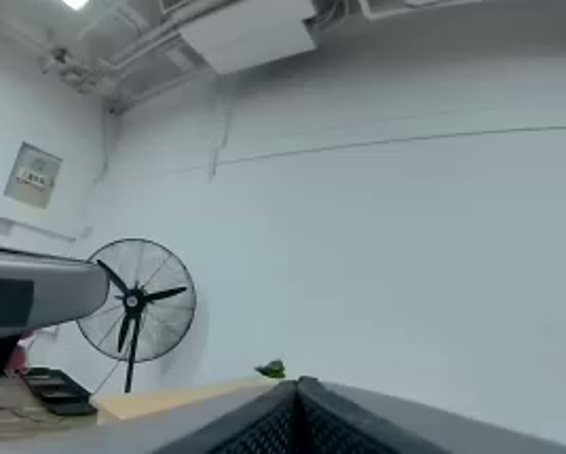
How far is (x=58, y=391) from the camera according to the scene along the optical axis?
2.215 metres

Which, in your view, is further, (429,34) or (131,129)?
(131,129)

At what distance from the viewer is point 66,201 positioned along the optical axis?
2.855 meters

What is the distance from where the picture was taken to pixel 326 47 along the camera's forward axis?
2.141 m

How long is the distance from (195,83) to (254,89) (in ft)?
2.609

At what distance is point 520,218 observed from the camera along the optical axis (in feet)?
4.031

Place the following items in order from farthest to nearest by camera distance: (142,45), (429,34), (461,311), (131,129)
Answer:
(131,129) > (142,45) > (429,34) > (461,311)

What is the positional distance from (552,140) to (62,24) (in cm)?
356.8

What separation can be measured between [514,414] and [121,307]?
6.901 ft

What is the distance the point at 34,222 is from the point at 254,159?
7.260 ft

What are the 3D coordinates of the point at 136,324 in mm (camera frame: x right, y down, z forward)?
(-904, 597, 1838)

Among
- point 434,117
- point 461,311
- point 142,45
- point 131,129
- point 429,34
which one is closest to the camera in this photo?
point 461,311

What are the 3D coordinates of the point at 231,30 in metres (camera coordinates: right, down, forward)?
(-0.347, -1.269, 1.857)

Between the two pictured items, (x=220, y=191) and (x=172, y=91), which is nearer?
(x=220, y=191)

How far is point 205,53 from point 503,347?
2484 mm

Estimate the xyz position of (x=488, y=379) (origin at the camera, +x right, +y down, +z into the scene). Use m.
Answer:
(0.858, 0.649, 1.118)

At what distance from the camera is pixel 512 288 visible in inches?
46.27

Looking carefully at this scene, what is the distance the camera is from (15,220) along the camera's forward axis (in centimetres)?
242.3

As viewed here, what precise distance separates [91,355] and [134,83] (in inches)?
102.81

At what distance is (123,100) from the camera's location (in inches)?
122.33

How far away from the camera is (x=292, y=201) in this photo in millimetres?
1880

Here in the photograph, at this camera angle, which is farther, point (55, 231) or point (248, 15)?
point (55, 231)

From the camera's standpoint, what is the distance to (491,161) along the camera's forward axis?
53.73 inches
